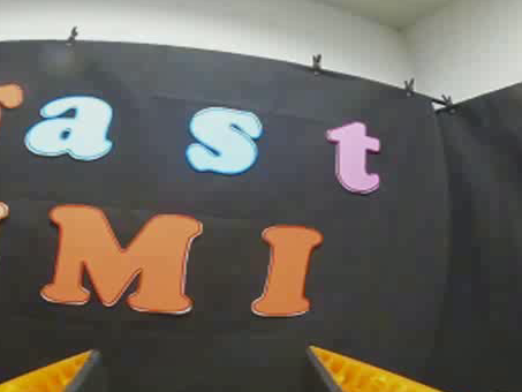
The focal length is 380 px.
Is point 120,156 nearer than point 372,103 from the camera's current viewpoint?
Yes

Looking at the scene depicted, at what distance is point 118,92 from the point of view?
0.878 metres

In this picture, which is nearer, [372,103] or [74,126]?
[74,126]

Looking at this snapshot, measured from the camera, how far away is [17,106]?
787mm

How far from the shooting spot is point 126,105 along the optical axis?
876mm

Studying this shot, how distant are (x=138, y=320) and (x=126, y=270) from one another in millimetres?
135

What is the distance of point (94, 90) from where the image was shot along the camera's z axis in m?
0.858

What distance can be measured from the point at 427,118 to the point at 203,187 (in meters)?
0.849

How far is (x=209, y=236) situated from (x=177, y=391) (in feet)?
1.442

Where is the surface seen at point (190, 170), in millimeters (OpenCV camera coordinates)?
(-166, -73, 891)

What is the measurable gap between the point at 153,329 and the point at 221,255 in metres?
0.255

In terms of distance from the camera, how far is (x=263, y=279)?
0.892 meters

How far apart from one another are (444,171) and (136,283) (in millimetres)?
1037

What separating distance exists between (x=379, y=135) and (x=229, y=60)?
0.511 m

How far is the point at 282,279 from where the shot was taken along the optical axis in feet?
2.976

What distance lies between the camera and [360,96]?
44.33 inches

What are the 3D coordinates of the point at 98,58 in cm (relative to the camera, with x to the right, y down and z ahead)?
(-41.5, -43.4, 88.1)

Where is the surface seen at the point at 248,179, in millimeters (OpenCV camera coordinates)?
(-30, -48, 933)

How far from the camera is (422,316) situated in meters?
1.028

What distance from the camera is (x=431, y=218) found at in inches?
43.77
